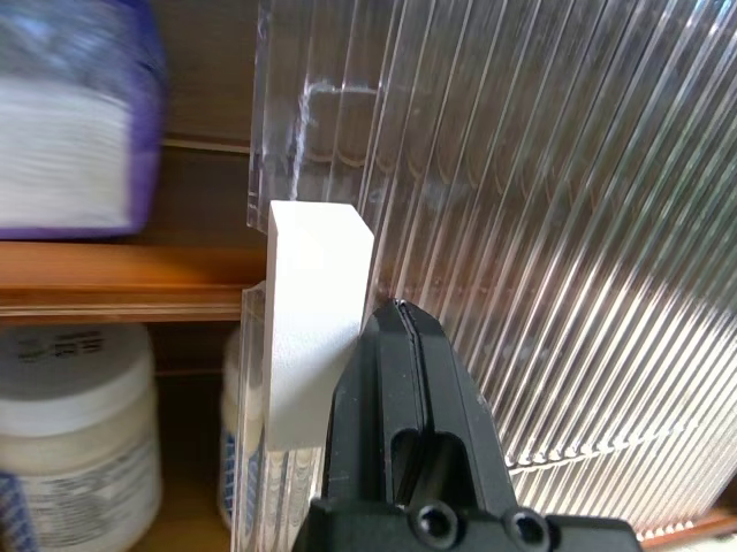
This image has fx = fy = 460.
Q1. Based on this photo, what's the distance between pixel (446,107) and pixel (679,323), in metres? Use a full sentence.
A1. Taking depth into account, pixel (446,107) and pixel (679,323) are 0.169 meters apart.

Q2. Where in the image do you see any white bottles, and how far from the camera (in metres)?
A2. (74,447), 0.228 meters

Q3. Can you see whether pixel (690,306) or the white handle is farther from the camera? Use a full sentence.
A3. Between the white handle and pixel (690,306), the one that lies farther from the camera is pixel (690,306).

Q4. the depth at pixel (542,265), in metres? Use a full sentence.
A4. The distance from the camera to pixel (542,265) is 0.171 meters.

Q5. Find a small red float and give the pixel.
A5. I can't answer that: there isn't a small red float in the photo.

